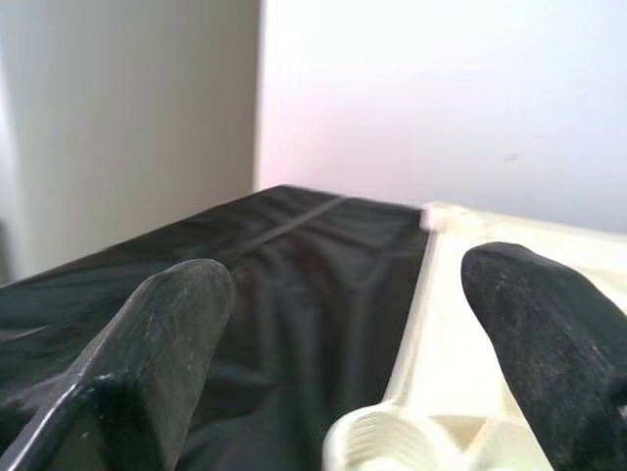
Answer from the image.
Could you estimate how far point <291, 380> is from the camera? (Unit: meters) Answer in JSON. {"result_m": 0.270}
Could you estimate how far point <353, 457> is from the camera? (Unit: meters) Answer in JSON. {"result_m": 0.179}
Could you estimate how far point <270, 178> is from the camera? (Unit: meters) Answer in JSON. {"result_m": 0.850}
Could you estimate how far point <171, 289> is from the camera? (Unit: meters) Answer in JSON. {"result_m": 0.075}
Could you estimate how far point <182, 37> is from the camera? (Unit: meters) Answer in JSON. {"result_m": 0.870}
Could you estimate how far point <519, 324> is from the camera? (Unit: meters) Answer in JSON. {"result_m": 0.076}
